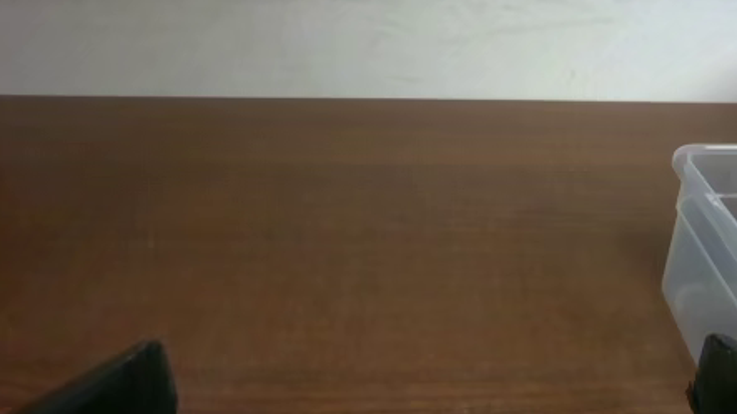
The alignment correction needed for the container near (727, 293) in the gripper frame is 13.7 centimetres to the right and 9.0 centimetres down.
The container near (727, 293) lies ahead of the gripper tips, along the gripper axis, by 13.3 centimetres.
